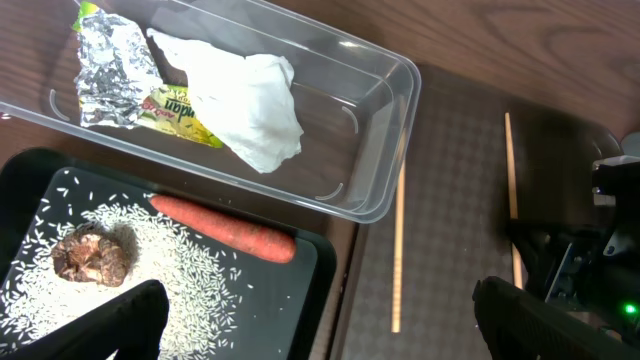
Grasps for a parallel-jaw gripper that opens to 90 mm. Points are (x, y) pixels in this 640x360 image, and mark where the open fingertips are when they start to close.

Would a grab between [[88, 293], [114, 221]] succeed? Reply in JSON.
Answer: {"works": true}

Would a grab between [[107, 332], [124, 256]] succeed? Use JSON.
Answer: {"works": false, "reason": "finger_hits_object"}

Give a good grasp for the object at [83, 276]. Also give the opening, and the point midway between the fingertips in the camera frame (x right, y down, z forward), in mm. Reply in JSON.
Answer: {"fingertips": [[90, 293], [109, 219]], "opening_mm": 63, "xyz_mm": [-192, 65, 277]}

